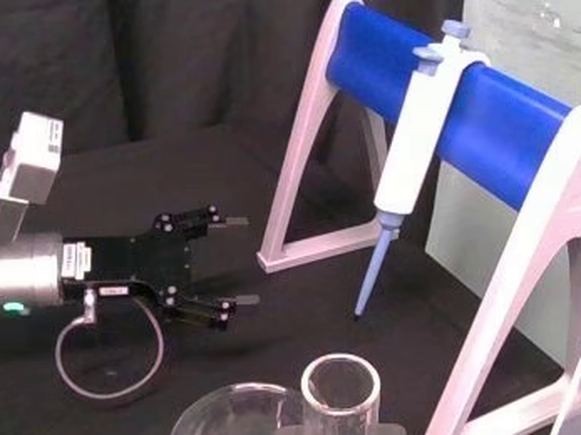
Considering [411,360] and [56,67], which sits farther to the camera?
[56,67]

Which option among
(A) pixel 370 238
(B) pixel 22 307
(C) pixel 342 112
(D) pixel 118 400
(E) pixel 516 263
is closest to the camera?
(E) pixel 516 263

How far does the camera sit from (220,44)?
35.77 inches

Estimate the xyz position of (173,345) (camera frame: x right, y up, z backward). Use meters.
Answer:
(-0.105, -0.116, -0.590)

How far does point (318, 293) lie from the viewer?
2.174 ft

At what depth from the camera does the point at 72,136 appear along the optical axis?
0.875m

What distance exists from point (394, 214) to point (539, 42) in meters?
0.508

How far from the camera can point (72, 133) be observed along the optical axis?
872 millimetres

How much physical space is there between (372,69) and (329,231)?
0.842 ft

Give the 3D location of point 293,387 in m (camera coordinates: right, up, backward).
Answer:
(0.003, -0.145, -0.559)

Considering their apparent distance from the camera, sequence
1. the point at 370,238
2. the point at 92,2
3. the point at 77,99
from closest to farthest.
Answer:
the point at 370,238 → the point at 92,2 → the point at 77,99

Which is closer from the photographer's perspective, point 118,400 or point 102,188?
point 118,400

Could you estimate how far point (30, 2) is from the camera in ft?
2.518

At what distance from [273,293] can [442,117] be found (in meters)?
0.279

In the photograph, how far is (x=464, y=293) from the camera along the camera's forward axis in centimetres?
66.5

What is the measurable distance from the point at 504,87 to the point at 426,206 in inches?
27.54

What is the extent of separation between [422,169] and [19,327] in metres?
0.394

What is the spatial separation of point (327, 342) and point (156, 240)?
188 mm

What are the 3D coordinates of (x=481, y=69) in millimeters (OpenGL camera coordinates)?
(128, 99, -445)

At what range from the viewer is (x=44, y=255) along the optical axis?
1.582 feet

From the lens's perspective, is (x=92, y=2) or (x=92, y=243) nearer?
(x=92, y=243)

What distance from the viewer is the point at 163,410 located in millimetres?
529

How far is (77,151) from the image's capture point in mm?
889
